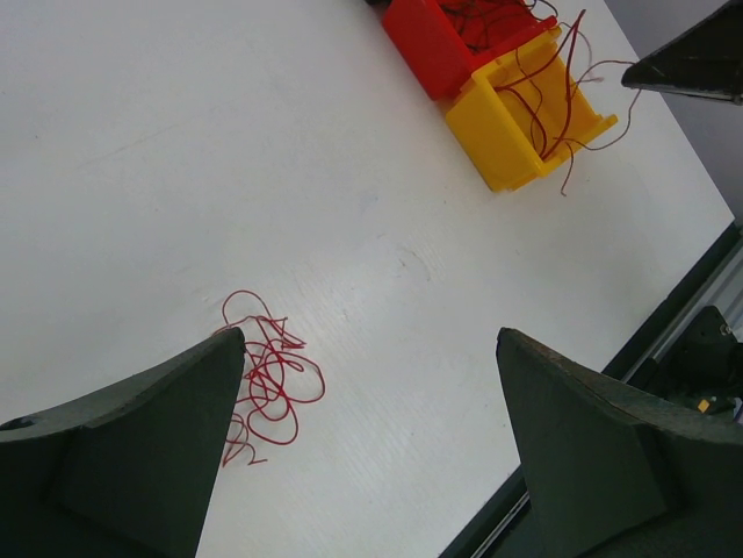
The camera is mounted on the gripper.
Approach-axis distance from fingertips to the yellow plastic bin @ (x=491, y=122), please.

Roughly 31.8 cm

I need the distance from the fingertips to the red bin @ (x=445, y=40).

Roughly 37.5 cm

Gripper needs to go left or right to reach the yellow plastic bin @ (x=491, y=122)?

Right

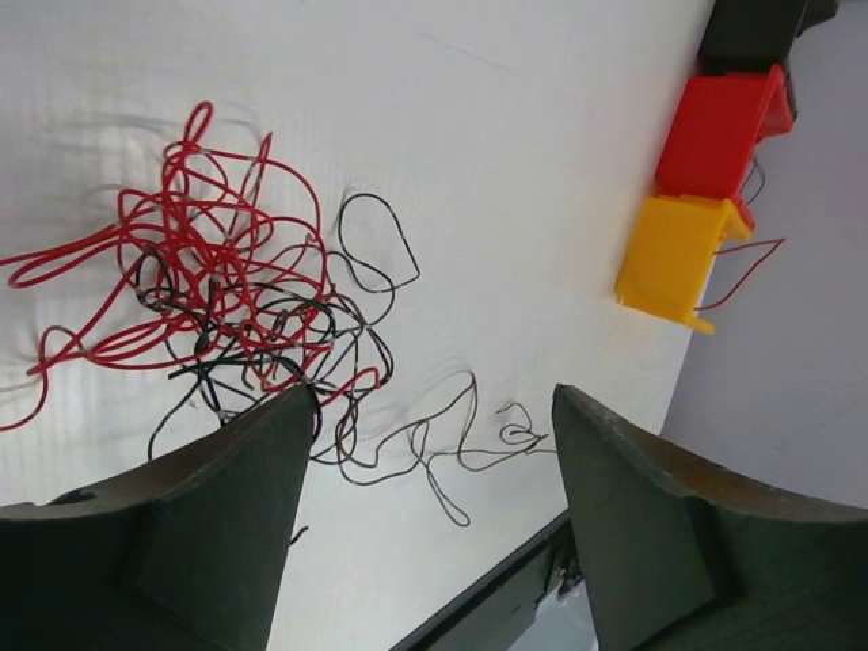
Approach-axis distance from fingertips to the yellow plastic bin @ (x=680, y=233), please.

Roughly 31.1 cm

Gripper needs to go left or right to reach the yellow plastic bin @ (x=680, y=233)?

Right

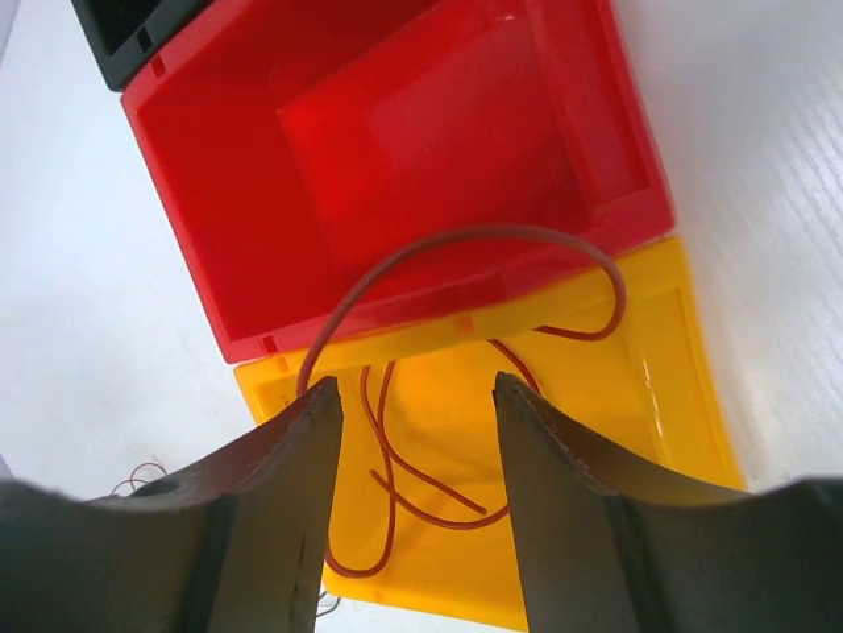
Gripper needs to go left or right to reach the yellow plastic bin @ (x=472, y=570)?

Right

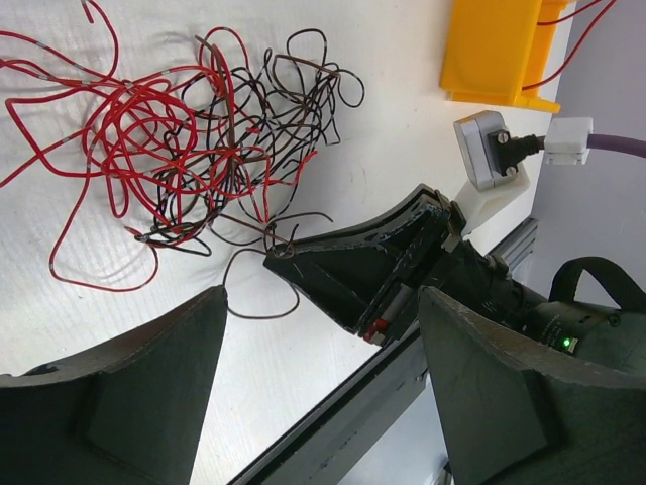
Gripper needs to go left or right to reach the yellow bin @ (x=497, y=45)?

Right

